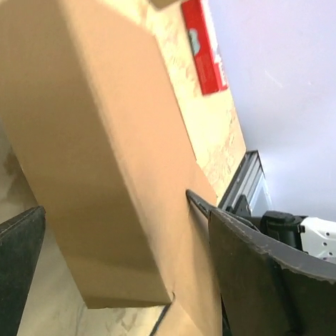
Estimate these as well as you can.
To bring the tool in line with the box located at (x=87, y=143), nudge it left.
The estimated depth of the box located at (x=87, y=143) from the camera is 0.15 meters.
